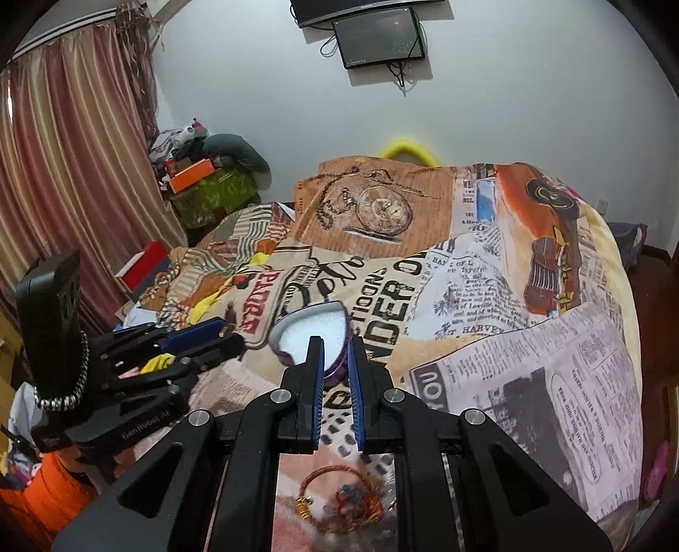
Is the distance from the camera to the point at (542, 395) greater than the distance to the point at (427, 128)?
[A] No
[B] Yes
A
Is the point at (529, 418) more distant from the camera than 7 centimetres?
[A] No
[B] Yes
B
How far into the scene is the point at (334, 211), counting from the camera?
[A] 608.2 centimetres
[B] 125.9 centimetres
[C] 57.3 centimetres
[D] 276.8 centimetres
C
